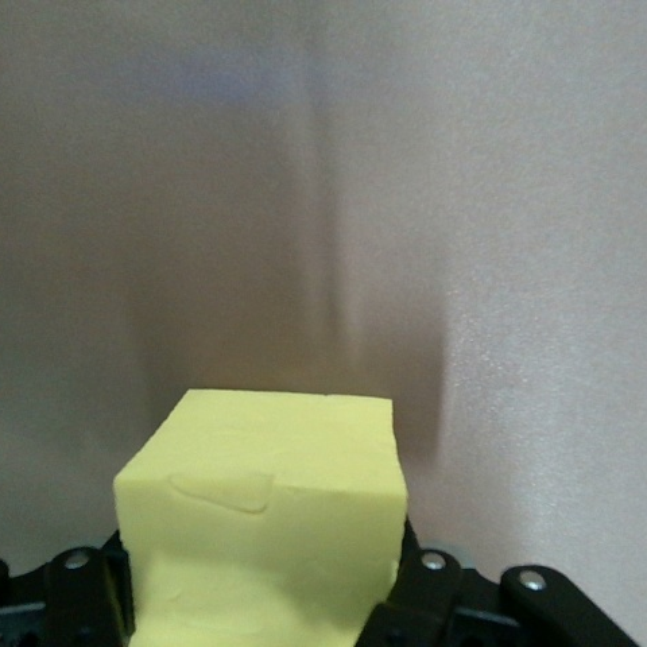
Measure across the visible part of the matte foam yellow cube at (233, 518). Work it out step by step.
True size: about 6.0 cm
Opposite edges: (119, 518), (403, 518)
Size in pixels = 403 - 119 = 284 px
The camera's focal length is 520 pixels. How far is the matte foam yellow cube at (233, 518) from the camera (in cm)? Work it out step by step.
Distance = focal length * true size / size in pixels = 520 * 6.0 / 284 = 11.0 cm
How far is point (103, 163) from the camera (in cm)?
15.1
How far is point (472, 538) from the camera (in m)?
0.169
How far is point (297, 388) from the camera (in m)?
0.162
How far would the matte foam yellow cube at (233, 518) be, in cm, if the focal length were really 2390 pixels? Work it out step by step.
Distance = focal length * true size / size in pixels = 2390 * 6.0 / 284 = 50.5 cm
